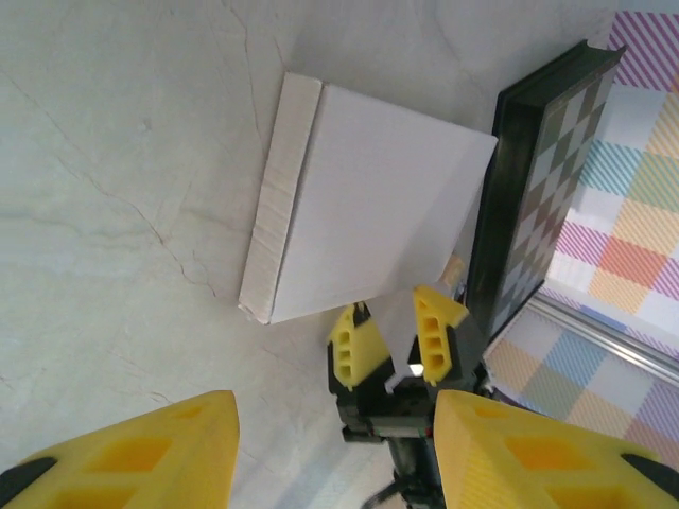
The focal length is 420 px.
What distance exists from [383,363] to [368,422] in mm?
52

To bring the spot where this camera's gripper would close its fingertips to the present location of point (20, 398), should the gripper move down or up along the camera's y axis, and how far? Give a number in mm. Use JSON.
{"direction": "down", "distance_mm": 28}

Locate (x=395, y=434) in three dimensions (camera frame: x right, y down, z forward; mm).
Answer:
(41, 120, 279)

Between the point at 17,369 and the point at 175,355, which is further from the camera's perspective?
the point at 175,355

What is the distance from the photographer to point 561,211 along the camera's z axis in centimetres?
54.5

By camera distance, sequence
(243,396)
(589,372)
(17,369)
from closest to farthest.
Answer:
(17,369), (243,396), (589,372)

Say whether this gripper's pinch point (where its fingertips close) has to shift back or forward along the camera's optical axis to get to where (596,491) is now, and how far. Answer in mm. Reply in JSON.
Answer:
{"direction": "back", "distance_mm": 35}

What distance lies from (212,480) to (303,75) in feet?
0.627

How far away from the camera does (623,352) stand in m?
0.823

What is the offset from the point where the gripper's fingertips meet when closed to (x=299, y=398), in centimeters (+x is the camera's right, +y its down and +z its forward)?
(-3.0, 8.7, 26.5)

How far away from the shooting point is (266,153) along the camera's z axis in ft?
0.715

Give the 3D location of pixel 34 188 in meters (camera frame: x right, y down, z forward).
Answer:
(-0.109, -0.025, 0.150)

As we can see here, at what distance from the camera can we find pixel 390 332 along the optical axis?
1.420ft

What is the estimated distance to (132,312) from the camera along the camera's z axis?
20.2 cm

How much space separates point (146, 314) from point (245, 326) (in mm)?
70

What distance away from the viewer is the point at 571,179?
20.02 inches

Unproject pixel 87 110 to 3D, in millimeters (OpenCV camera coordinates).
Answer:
(-90, -53, 151)

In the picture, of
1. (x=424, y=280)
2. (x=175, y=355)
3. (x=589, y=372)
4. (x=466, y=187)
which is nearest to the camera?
(x=175, y=355)

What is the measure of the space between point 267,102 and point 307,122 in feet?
0.074

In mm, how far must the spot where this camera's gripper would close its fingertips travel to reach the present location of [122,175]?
135

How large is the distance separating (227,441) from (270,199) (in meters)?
0.154

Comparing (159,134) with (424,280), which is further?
(424,280)

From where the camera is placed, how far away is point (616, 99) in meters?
0.550

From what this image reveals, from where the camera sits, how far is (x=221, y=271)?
23.1 centimetres

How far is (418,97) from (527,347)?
2.511 ft

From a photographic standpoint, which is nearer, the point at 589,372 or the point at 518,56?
the point at 518,56

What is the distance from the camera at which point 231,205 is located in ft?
0.710
